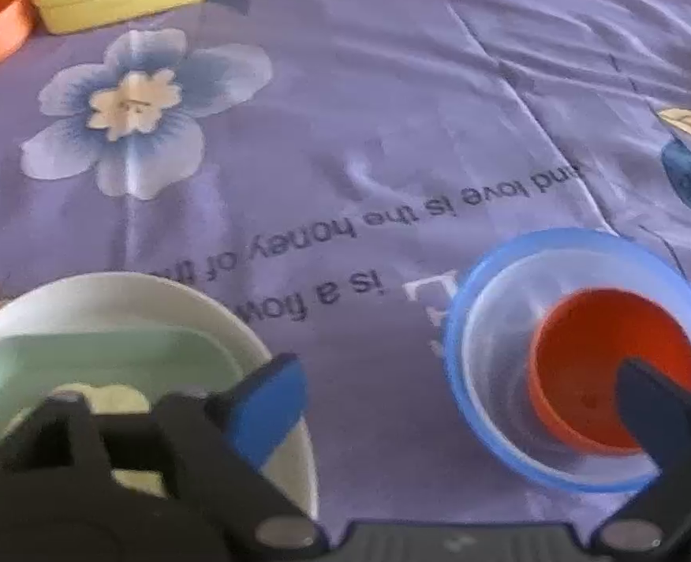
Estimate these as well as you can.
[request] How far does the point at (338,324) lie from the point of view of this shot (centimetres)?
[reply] Its depth is about 25.3 centimetres.
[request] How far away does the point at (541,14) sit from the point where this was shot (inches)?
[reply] That's 15.1 inches.
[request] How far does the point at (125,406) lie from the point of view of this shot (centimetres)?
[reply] Somewhere near 22.1 centimetres.
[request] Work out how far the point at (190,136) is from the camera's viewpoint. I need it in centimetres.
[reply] Depth: 32.8 centimetres.
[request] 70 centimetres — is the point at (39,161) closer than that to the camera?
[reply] Yes
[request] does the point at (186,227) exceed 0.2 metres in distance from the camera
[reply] Yes
